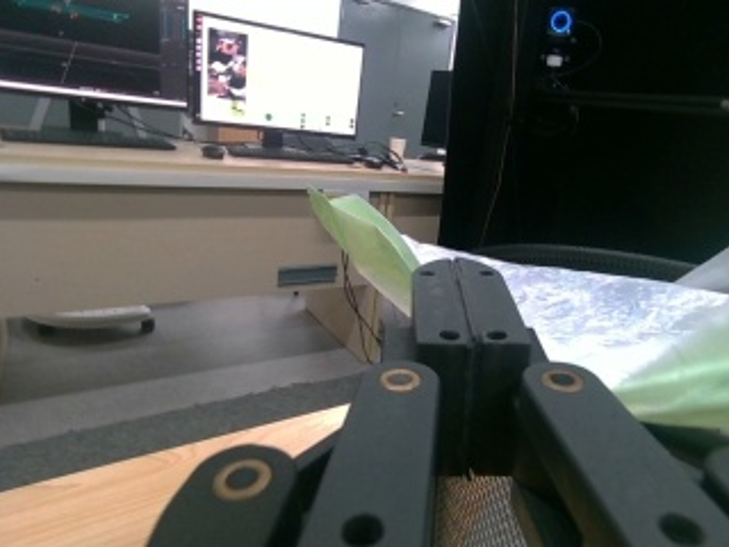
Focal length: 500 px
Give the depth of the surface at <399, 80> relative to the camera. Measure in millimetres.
approx. 4607 millimetres
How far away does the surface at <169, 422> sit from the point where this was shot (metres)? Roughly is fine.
approx. 1.49 metres
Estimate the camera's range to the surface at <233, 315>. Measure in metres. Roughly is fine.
approx. 2.21 metres
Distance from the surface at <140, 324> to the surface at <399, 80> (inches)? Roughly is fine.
approx. 137 inches
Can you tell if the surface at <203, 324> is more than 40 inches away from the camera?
yep
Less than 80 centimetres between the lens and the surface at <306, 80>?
nope
